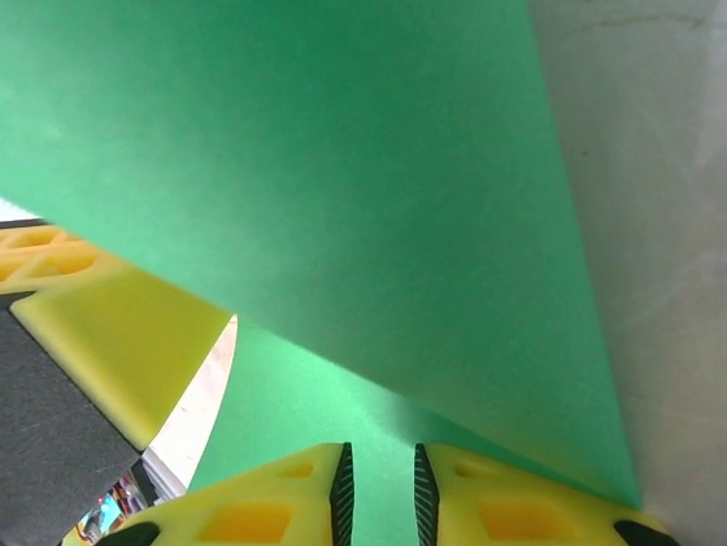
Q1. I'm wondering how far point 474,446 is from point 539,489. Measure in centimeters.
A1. approx. 1.5 cm

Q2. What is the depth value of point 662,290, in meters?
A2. approx. 0.050 m

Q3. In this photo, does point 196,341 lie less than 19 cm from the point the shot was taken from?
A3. yes

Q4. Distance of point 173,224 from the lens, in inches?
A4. approx. 2.6 in

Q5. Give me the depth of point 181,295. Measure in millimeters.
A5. approx. 100 mm

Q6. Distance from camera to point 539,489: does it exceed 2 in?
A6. yes

